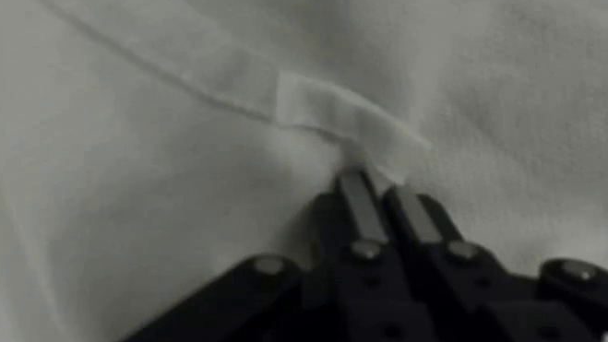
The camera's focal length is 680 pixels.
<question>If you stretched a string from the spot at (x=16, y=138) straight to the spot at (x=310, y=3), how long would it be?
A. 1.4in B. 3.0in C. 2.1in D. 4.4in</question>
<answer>B</answer>
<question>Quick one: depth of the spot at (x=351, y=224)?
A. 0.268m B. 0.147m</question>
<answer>B</answer>
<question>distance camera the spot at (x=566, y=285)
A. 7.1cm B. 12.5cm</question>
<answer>B</answer>
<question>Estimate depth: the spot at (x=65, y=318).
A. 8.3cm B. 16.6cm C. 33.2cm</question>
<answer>B</answer>
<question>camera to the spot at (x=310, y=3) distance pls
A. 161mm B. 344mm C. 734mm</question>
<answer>A</answer>
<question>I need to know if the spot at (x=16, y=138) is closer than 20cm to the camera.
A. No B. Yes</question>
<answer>B</answer>
